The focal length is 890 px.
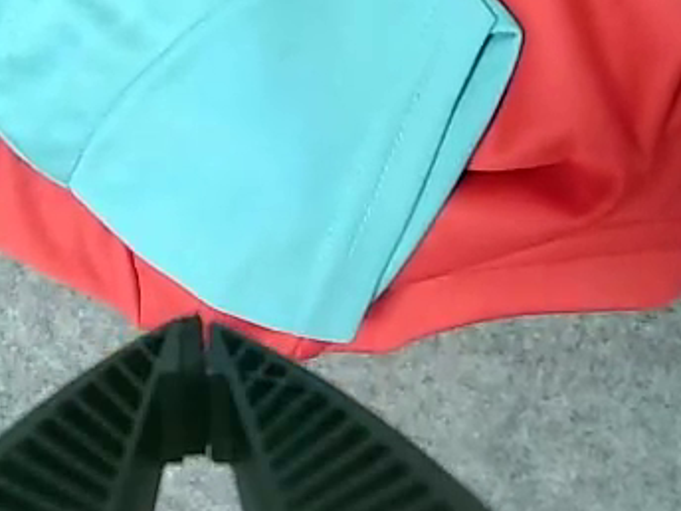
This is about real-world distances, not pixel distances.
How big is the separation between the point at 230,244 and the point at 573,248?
0.093 meters

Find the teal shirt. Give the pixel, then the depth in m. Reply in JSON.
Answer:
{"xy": [220, 8], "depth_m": 0.233}

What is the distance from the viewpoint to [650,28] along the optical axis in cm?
23.0

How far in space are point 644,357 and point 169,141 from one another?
0.510 ft

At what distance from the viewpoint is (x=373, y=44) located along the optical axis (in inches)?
9.03

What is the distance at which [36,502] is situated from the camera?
0.301 feet

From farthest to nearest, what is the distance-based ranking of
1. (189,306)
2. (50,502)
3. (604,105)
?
(189,306)
(604,105)
(50,502)

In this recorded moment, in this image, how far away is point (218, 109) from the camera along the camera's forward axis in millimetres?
239

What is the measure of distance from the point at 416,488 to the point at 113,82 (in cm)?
18.1

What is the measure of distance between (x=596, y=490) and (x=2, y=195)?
0.700 feet

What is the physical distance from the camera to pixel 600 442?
28.3cm

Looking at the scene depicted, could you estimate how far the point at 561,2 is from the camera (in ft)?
0.735

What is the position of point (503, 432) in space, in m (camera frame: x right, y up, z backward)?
(0.050, -0.055, -0.289)

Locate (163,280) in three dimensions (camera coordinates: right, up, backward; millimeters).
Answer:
(-56, -8, -282)

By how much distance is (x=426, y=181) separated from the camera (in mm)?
229

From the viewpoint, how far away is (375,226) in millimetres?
236

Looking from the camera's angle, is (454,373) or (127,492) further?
(454,373)

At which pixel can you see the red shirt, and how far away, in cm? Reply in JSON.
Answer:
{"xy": [598, 149], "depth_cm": 22.3}

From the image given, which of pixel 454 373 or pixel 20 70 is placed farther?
pixel 454 373
